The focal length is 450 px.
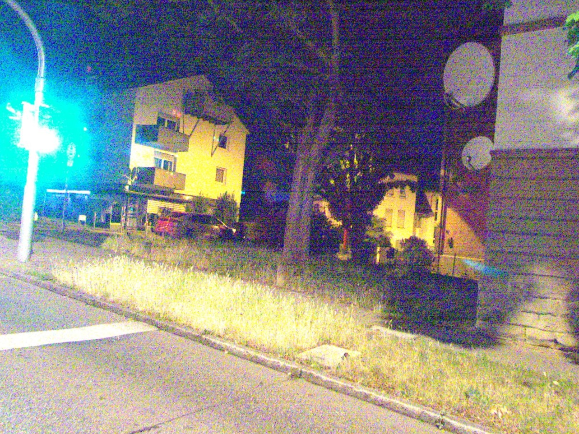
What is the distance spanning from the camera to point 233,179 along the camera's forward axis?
38.1 meters

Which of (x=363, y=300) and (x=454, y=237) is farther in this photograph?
(x=454, y=237)

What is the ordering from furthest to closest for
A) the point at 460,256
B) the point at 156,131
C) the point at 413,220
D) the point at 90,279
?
the point at 413,220, the point at 156,131, the point at 460,256, the point at 90,279

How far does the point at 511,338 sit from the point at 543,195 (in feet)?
7.26

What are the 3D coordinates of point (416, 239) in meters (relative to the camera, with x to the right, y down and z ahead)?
(11.49, 1.96, 39.35)

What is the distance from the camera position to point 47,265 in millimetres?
9739

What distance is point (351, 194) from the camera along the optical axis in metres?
23.2

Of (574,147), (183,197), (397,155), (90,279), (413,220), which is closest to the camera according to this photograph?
(574,147)

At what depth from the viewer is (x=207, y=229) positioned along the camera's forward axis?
75.8 ft

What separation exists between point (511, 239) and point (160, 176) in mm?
26727

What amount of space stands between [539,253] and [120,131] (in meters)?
29.5

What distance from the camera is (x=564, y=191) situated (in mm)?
6433

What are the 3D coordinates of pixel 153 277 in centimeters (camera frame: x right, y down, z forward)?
(-219, 95, 745)

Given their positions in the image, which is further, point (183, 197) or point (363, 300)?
point (183, 197)

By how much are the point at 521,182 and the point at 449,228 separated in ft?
49.9

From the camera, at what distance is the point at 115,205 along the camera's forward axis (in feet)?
105

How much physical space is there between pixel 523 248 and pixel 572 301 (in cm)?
101

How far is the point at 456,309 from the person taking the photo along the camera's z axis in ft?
29.9

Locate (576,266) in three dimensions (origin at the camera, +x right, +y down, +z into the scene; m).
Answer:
(4.27, 0.71, 6.26)

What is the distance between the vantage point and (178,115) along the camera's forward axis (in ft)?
109

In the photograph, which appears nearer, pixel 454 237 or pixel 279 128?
pixel 454 237

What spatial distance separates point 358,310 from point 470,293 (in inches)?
234

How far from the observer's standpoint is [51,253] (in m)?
11.5
